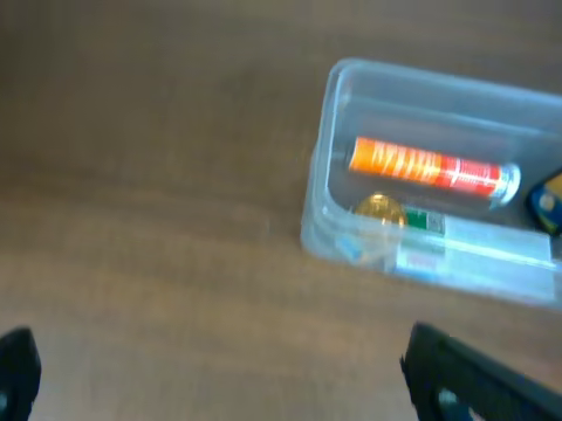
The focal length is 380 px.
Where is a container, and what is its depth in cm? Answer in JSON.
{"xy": [463, 117], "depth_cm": 29.8}
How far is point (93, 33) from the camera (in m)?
0.42
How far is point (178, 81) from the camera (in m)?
0.39
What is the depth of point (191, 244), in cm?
32.2
